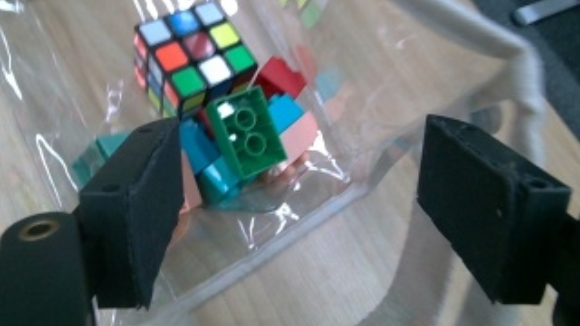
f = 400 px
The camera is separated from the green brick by 0.236 m.
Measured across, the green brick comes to 0.036 m.
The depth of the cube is 0.232 m.
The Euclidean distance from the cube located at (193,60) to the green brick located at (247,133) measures 0.053 m.
